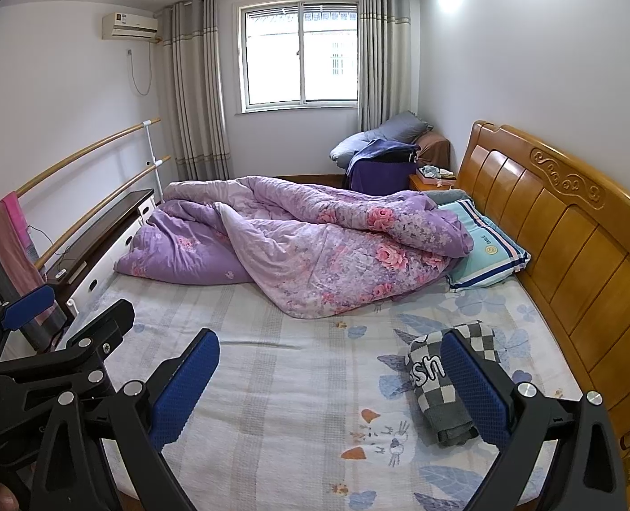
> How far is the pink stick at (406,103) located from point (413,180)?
no pink stick in view
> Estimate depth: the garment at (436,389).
approximately 0.61 meters
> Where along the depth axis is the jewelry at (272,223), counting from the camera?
not found
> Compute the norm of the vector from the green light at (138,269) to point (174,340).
no green light in view
